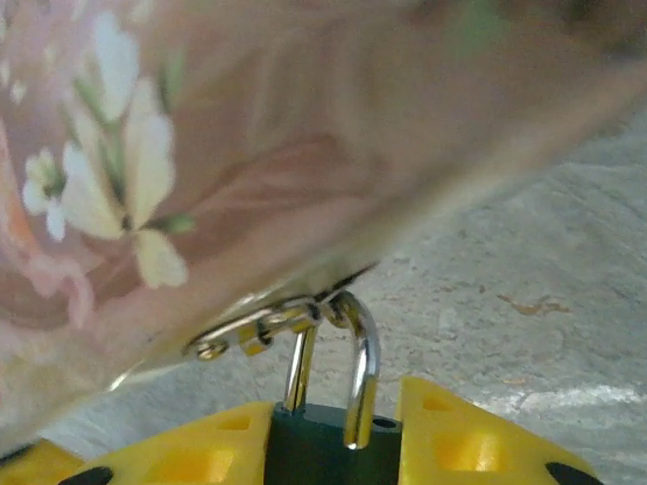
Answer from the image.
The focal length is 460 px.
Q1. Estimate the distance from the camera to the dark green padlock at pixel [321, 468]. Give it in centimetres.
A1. ~7.7 cm

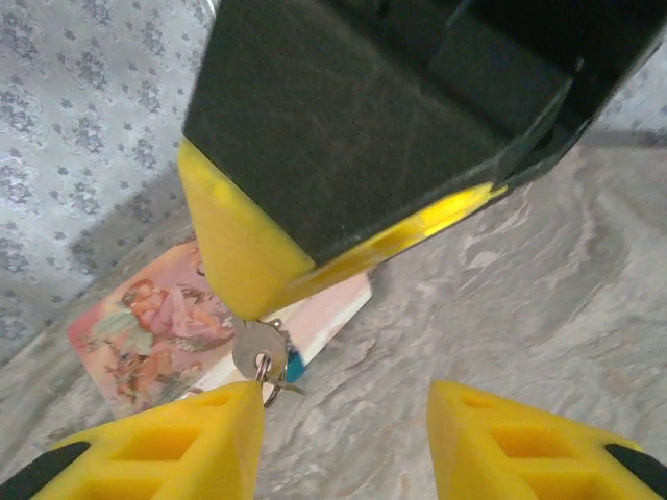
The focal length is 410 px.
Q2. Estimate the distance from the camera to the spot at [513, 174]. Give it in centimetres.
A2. ~8.3 cm

